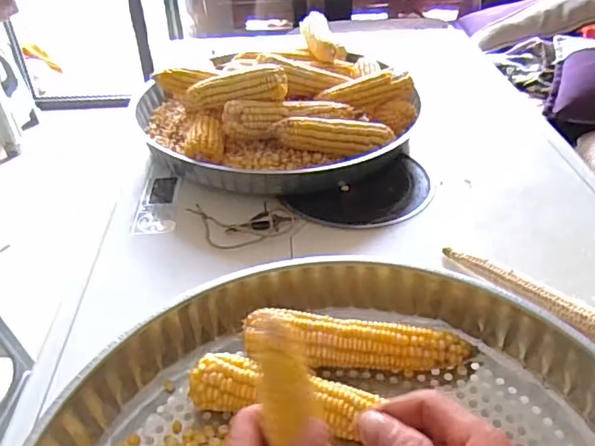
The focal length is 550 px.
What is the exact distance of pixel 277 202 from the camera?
746 mm

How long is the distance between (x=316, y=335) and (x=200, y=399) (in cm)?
11.9

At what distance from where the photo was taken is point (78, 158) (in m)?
2.099

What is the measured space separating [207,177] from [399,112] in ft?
1.070

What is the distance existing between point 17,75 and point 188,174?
1.721 metres

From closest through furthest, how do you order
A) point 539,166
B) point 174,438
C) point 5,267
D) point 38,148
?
point 174,438 < point 539,166 < point 5,267 < point 38,148

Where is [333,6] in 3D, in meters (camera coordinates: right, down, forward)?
(0.146, -0.869, 2.172)

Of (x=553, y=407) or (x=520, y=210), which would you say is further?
(x=520, y=210)

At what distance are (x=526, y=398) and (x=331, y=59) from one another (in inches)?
25.19

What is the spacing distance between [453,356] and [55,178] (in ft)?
6.049

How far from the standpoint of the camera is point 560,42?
59.87 inches

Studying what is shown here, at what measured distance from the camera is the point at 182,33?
2.237 metres

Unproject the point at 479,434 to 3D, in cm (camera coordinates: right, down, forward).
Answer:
(10.1, 11.8, 30.3)

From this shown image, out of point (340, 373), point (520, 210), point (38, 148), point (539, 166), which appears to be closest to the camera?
point (340, 373)

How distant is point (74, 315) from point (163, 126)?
1.335ft

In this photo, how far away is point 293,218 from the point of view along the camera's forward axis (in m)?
0.729

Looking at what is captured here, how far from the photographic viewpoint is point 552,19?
1.659 meters

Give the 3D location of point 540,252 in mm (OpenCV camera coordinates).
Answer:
(300, 37, 671)

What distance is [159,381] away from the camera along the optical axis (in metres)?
0.525

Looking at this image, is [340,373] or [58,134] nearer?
[340,373]

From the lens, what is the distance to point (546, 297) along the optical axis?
21.98 inches

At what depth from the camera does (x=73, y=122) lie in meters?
2.182

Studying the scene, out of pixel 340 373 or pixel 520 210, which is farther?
pixel 520 210
